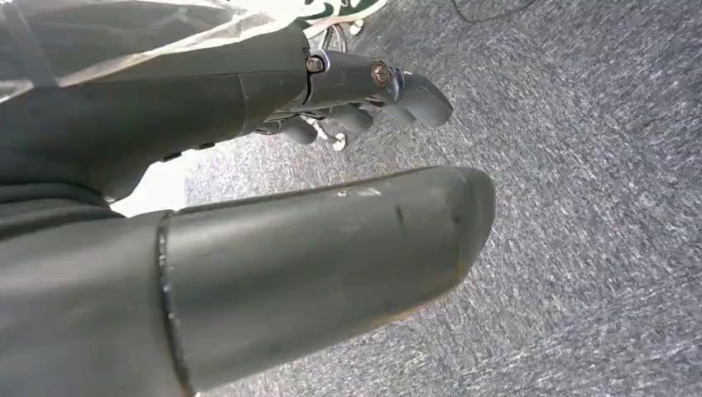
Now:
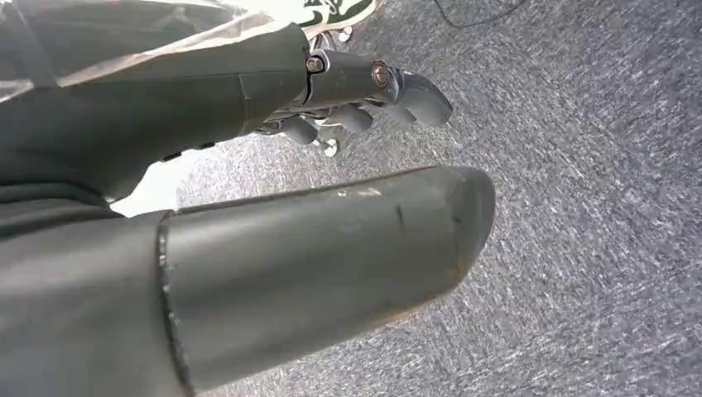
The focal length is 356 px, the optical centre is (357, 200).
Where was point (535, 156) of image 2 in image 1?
[546, 156]
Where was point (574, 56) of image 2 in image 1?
[590, 54]
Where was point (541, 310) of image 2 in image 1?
[548, 312]
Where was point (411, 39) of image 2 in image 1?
[422, 33]
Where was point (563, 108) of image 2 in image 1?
[577, 108]
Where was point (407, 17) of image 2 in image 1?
[420, 11]
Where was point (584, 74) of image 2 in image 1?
[600, 72]
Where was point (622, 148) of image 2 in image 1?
[637, 150]
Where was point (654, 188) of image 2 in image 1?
[669, 192]
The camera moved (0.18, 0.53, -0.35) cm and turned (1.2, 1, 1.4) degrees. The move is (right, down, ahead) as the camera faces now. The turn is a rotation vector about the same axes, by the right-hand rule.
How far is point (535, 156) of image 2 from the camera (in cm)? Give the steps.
In image 1: (546, 156)
Lens distortion: small
With the camera's turn undone = (546, 156) rotated by (-1.2, -1, -1.4) degrees = (537, 159)
Parallax in y = 159 - 156 = 3 px, too small to triangulate
Estimated depth ≈ 55.2 cm
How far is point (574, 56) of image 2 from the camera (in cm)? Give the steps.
In image 1: (590, 54)
Lens distortion: small
With the camera's turn undone = (590, 54) rotated by (-1.2, -1, -1.4) degrees = (576, 59)
Parallax in y = 59 - 56 = 3 px, too small to triangulate
Estimated depth ≈ 53.1 cm
